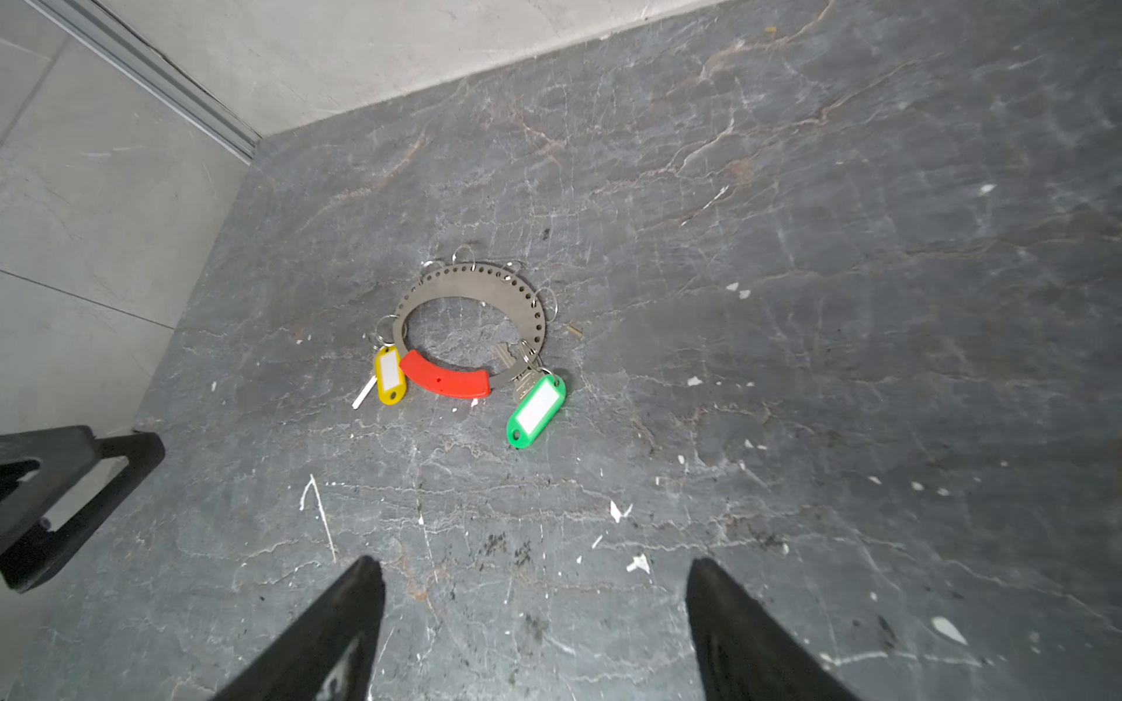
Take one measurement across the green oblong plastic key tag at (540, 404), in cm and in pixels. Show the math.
True size ≈ 4.9 cm
Endpoints: (510, 443), (561, 379)
Size in the image = √((561 − 510)² + (443 − 379)²) = 82 px
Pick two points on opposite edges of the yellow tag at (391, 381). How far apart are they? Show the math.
True size ≈ 4.3 cm
Endpoints: (388, 346), (393, 404)
Size in the image = √((393 − 388)² + (404 − 346)²) = 58 px
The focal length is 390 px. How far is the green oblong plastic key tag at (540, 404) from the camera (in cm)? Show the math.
Depth = focal length × true size / size in the image = 390 × 4.9 / 82 = 23.3 cm
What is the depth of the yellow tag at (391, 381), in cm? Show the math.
Depth = focal length × true size / size in the image = 390 × 4.3 / 58 = 28.9 cm
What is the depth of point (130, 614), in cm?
35.6
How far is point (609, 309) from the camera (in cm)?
24.3
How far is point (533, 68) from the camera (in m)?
0.345
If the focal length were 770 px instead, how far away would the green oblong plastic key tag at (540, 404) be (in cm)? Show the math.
Depth = focal length × true size / size in the image = 770 × 4.9 / 82 = 46.0 cm
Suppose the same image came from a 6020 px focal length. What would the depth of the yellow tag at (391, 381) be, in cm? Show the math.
Depth = focal length × true size / size in the image = 6020 × 4.3 / 58 = 446.3 cm
